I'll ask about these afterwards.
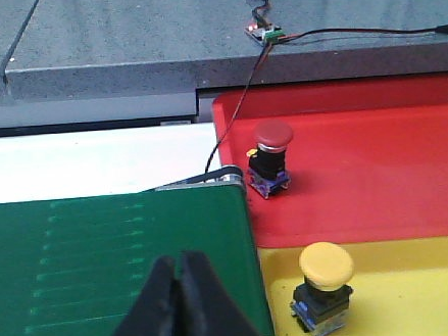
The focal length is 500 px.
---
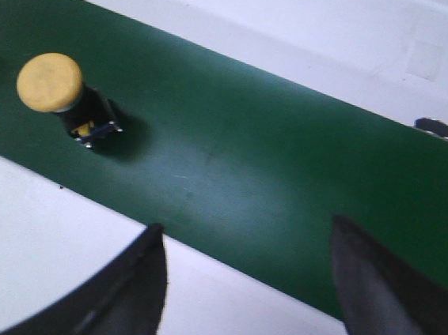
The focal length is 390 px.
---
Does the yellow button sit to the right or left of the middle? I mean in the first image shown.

right

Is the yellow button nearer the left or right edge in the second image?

left

